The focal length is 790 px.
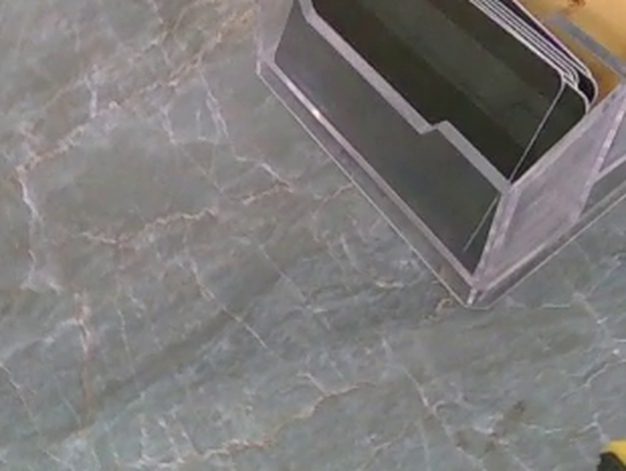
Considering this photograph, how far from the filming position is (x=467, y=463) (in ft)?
0.628

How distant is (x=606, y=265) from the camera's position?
0.198 metres

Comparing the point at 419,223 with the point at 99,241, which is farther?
the point at 99,241

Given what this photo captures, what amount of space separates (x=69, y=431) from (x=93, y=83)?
116mm

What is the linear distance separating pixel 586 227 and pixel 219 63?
125 mm

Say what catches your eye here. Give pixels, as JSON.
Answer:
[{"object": "clear rack", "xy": [522, 207]}]

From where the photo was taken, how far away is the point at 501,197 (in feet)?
0.552

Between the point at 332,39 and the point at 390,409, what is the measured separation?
3.79 inches

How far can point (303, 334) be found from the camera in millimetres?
214

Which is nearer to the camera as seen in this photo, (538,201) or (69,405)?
(538,201)

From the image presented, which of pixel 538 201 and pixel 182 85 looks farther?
pixel 182 85

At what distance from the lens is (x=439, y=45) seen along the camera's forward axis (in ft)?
0.594

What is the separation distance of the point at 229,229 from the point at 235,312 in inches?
1.00

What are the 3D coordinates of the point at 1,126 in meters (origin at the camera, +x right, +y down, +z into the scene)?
(-0.111, -0.039, 0.274)

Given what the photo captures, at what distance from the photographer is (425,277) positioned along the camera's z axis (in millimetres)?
210

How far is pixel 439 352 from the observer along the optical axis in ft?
0.664

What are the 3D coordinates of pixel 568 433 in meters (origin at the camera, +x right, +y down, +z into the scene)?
(0.059, 0.045, 0.187)

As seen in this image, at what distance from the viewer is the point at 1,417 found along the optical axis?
0.232 metres
